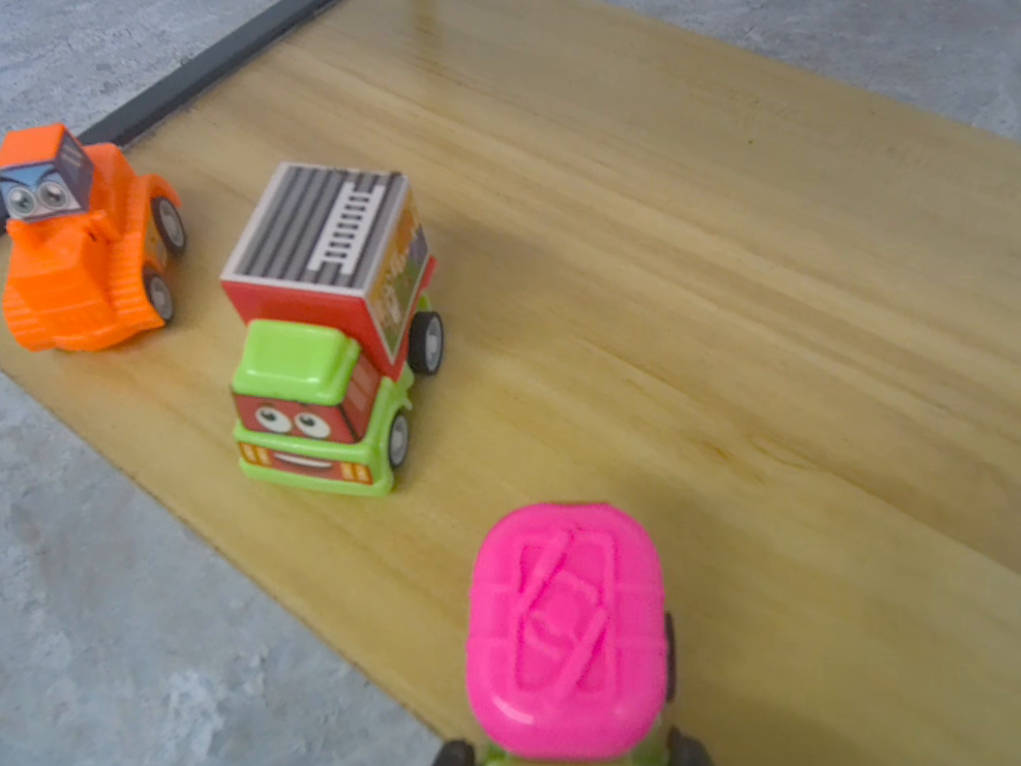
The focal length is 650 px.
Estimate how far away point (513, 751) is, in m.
0.078
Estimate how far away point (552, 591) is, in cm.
8.1
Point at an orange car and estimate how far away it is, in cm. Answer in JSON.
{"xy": [93, 219], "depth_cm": 14.2}
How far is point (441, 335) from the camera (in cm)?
14.6
